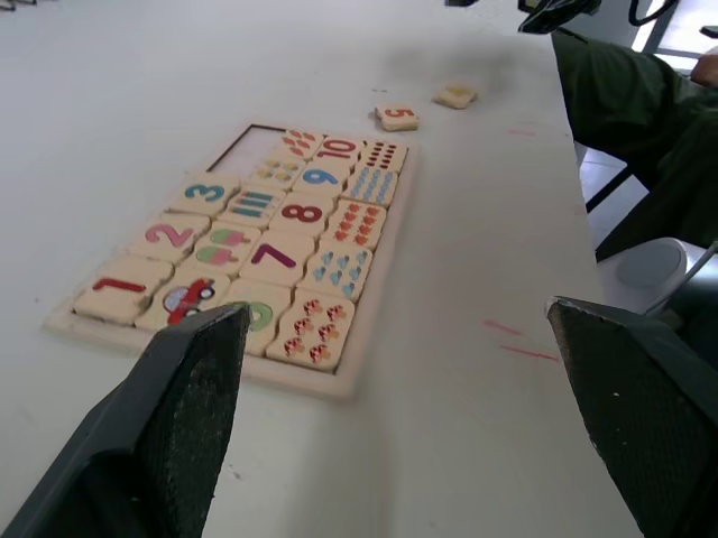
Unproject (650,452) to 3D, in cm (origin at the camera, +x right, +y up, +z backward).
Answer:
(4.6, -2.9, -6.8)

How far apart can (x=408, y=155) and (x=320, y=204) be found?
8.5 centimetres

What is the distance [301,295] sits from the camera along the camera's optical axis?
19.1 centimetres

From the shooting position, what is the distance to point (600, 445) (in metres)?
0.082

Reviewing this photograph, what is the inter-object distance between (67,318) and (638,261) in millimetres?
474

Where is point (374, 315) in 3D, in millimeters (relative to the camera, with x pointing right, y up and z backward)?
(7, -21, -190)

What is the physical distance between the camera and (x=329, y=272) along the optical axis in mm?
203

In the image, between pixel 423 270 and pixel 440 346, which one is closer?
pixel 440 346

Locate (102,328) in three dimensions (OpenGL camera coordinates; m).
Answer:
(-0.100, -0.024, -0.173)

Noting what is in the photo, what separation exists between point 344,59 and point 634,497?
0.429 metres

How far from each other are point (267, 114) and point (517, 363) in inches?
9.88

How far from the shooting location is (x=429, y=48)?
0.466 metres

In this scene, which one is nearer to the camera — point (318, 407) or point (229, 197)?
point (318, 407)

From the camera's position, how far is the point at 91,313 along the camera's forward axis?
0.177 m

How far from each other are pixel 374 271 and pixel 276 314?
0.052 metres

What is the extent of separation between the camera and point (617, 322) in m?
0.078

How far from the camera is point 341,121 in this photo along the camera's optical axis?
328 millimetres

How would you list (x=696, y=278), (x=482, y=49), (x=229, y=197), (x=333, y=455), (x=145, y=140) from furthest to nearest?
(x=482, y=49)
(x=696, y=278)
(x=145, y=140)
(x=229, y=197)
(x=333, y=455)

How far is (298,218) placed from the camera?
23.1 centimetres

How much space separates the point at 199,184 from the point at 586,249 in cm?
21.5

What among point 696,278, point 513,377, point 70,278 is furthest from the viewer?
point 696,278

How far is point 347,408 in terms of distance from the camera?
0.518 feet
